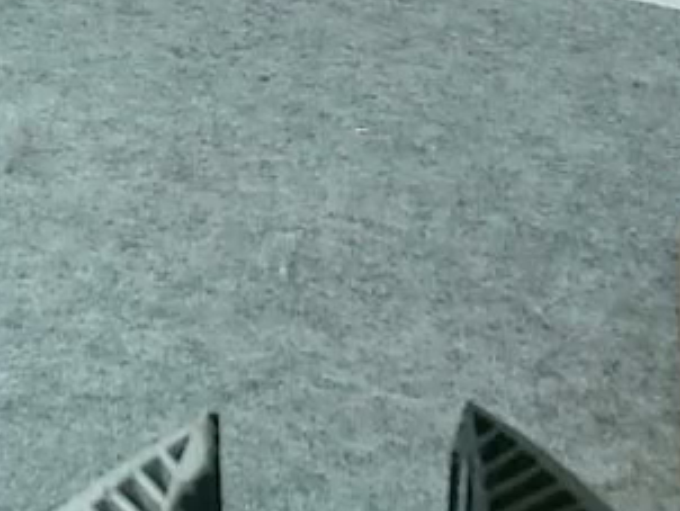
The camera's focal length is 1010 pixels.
At what distance from the camera does pixel x=406, y=341 appear? -> About 12.8 inches
Let me know the depth of pixel x=239, y=262. -> About 13.6 inches
Report the depth value at pixel x=424, y=372. -> About 12.4 inches
For this image, determine the depth of pixel x=633, y=318. -> About 13.7 inches
Calculate the distance from pixel x=424, y=372 to pixel x=239, y=262. -> About 3.0 inches
Camera-to-pixel x=519, y=262 range? -> About 14.2 inches
How far away does pixel x=197, y=359 sit from the point where this was shot? -> About 12.3 inches
